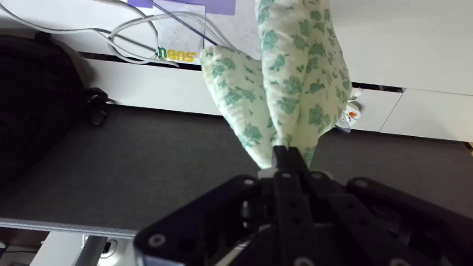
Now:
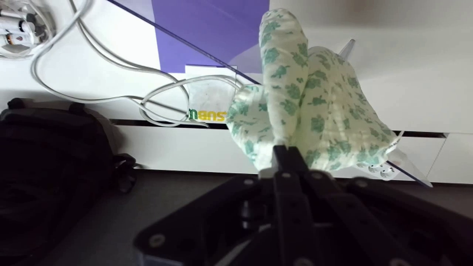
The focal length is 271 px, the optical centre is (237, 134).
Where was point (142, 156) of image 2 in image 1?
[113, 91]
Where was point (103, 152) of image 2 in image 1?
[73, 85]
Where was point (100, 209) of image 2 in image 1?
[73, 139]
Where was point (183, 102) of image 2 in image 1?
[152, 40]
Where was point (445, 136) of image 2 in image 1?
[402, 91]
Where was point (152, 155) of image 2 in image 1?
[124, 91]
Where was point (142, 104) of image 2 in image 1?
[110, 38]
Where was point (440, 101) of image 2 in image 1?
[401, 57]
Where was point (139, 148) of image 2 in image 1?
[110, 83]
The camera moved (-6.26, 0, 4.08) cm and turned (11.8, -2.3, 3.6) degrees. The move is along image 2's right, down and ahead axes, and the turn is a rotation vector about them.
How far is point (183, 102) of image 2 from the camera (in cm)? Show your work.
Match in image 1: (152, 40)
Lens distortion: small
With the camera's turn undone = (152, 40) rotated by (-11.8, 2.3, -3.6) degrees = (164, 105)
Shift in x = 164 − 183 = -19 px
Pixels from centre = 164 − 237 = -73 px
Depth = (focal length × move right − pixels from centre × move ahead) / shift = (271 × (-6.26) − (-73) × 4.08) / (-19) = (-1696.46 − (-297.84)) / (-19) = -1398.62 / (-19) = 73.6 cm
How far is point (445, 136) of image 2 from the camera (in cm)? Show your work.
Match in image 1: (402, 91)
Lens distortion: small
With the camera's turn undone = (402, 91) rotated by (-11.8, 2.3, -3.6) degrees = (413, 136)
Shift in x = 413 − 445 = -32 px
Pixels from centre = 413 − 237 = 176 px
Depth = (focal length × move right − pixels from centre × move ahead) / shift = (271 × (-6.26) − 176 × 4.08) / (-32) = (-1696.46 − 718.08) / (-32) = -2414.54 / (-32) = 75.5 cm
